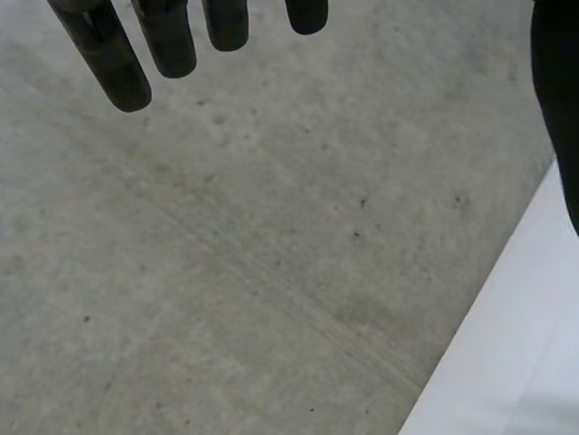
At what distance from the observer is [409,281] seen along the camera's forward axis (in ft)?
1.76

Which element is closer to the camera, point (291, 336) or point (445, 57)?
point (291, 336)

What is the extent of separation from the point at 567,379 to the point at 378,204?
288mm

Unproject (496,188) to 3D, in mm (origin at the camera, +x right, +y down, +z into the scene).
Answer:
(254, -36, 584)

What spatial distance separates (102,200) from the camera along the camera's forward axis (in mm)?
513

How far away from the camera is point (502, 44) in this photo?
0.64 meters

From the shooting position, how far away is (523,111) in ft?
2.03

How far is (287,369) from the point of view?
494mm

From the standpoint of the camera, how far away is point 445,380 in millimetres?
472

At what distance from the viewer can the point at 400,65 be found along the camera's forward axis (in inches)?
23.99

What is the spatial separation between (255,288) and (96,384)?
173 mm

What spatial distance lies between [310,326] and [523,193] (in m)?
0.32

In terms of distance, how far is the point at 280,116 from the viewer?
1.859 ft

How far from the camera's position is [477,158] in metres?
0.59

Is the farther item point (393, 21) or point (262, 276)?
point (393, 21)

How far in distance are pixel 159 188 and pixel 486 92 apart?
1.393 feet

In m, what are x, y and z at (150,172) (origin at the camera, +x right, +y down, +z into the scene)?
(-0.146, -0.048, 0.528)

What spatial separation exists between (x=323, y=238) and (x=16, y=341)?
0.31 m

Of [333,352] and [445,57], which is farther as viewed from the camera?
[445,57]

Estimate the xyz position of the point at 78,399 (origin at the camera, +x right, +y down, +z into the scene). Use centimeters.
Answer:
(-19.4, 16.9, 46.1)

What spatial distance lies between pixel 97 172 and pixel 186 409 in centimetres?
25.7
